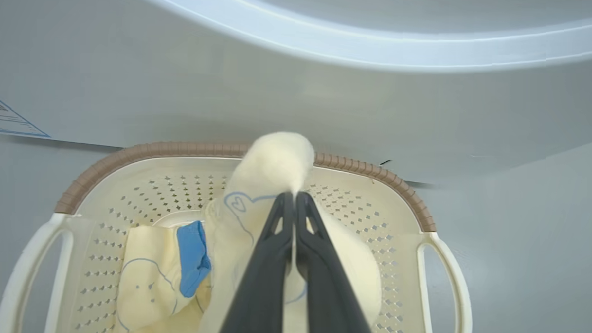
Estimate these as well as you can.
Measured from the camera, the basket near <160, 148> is 19.5 cm away.
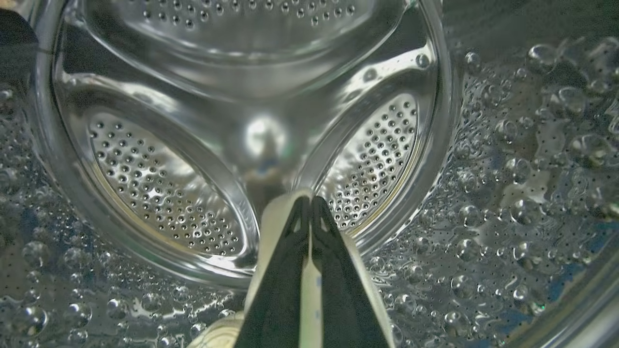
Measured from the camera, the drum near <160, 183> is 32.8 cm away.
